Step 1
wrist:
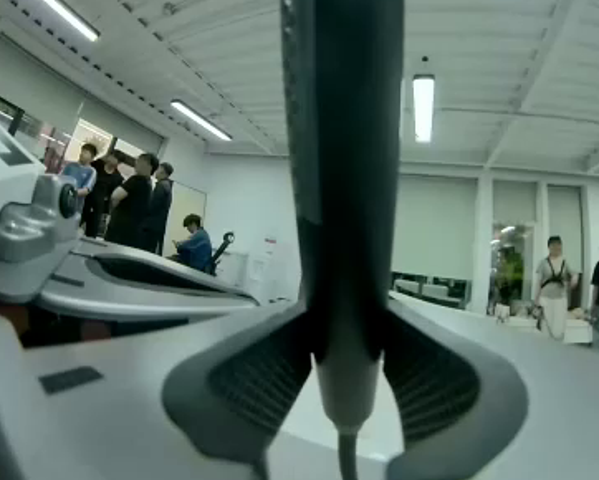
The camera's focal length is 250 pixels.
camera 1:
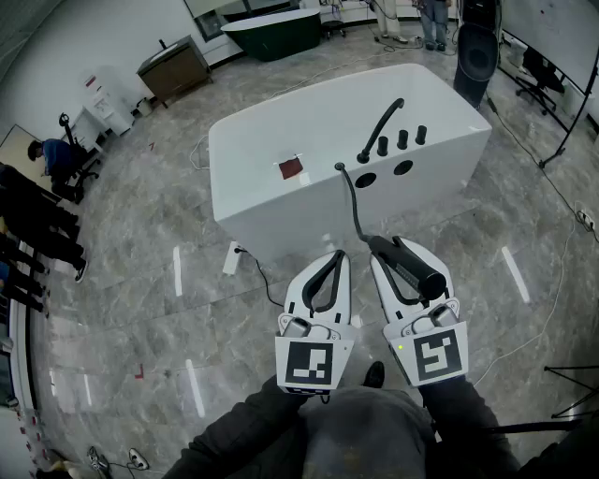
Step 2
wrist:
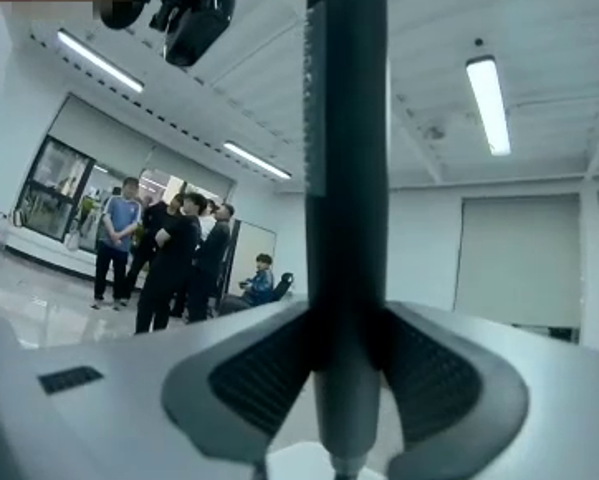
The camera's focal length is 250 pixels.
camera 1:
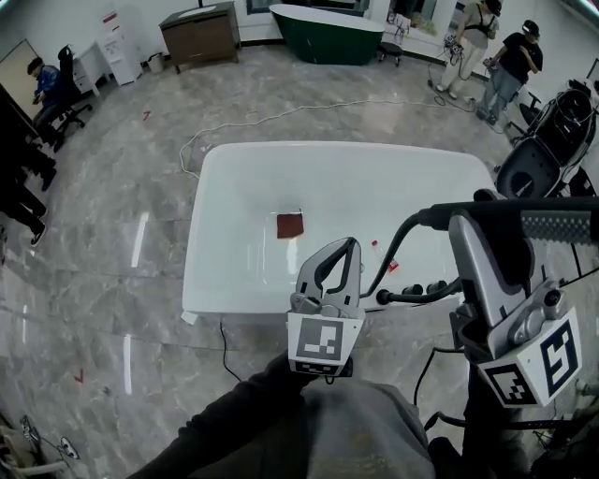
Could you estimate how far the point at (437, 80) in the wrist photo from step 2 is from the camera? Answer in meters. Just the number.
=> 1.50
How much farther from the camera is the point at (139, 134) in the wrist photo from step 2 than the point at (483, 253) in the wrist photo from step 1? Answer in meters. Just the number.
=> 0.72
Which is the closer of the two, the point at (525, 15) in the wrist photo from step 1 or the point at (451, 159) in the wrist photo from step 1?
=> point at (525, 15) in the wrist photo from step 1
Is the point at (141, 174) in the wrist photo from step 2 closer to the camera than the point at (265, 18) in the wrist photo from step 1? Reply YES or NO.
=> NO
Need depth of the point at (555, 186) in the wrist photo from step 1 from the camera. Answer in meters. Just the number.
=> 2.58
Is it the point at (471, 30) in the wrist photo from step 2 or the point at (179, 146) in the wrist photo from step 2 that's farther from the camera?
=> point at (179, 146) in the wrist photo from step 2
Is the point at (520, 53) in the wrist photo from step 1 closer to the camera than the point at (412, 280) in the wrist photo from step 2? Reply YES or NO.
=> YES
